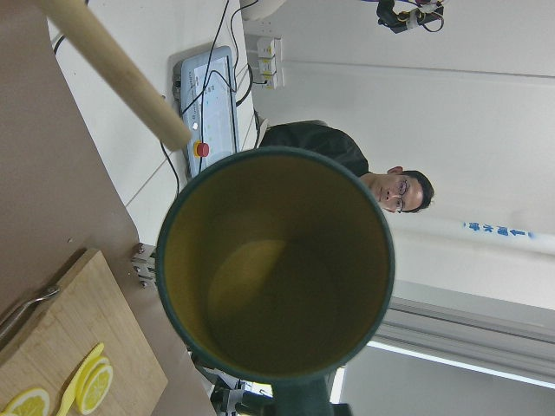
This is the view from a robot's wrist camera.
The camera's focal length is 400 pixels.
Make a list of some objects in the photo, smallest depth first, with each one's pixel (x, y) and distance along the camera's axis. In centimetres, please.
- wooden rod: [74, 18], 10.0 cm
- metal handle: [10, 321], 37.6 cm
- lemon slice: [88, 368], 46.6 cm
- wooden cutting board: [90, 308], 46.6 cm
- lemon slice: [95, 388], 48.0 cm

